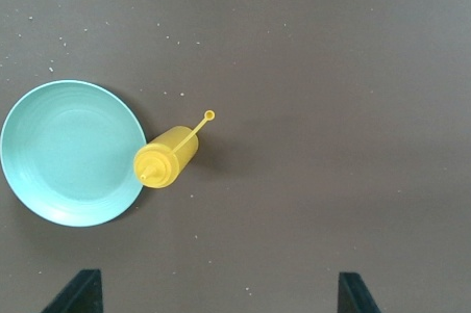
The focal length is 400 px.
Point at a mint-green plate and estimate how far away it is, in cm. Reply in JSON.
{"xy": [71, 137], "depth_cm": 54.8}
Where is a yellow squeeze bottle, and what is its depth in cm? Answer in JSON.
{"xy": [163, 158], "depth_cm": 39.8}
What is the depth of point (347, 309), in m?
0.13
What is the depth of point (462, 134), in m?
0.55
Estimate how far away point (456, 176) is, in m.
0.56
